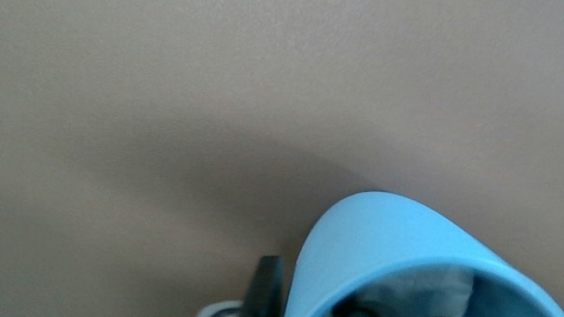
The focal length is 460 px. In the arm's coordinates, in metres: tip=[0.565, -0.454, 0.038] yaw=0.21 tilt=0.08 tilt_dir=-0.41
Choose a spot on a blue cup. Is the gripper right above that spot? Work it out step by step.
Blue cup: at (373, 236)
Spot straight below the gripper: (305, 259)
Offset right in the image ≈ 0.023 m
Offset up in the image ≈ 0.022 m
Image right, in the arm's axes = (cos(yaw), sin(yaw)) = (cos(0.21), sin(0.21)) = (0.978, 0.208)
Image up, in the arm's axes = (-sin(yaw), cos(yaw)) = (-0.208, 0.978)
Move = offset right × image right + offset up × image up = 0.023 × (0.978, 0.208) + 0.022 × (-0.208, 0.978) = (0.018, 0.026) m
New position = tip + move = (0.565, -0.454) + (0.018, 0.026) = (0.583, -0.428) m
Distance to move = √(0.018² + 0.026²) = 0.032 m
Lined up (within 0.02 m)? 0.032 ≥ 0.02, so no
